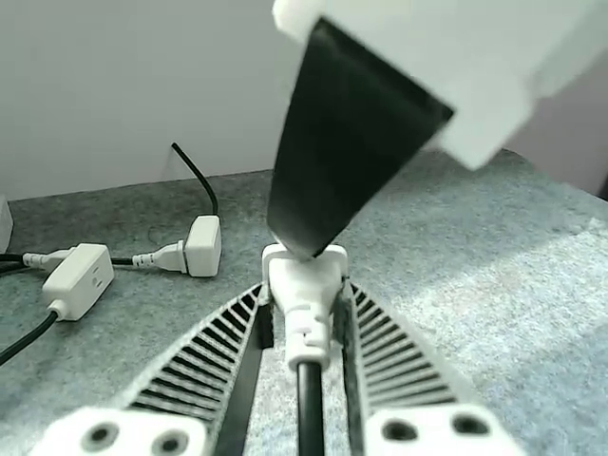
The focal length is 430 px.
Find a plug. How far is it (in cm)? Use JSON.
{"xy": [83, 275], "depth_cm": 27.2}
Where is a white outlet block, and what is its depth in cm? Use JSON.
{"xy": [5, 214], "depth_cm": 33.7}
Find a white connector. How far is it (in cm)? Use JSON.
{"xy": [305, 287], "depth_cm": 12.4}
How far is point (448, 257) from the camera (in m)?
0.400
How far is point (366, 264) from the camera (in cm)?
37.2
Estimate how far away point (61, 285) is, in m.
0.261
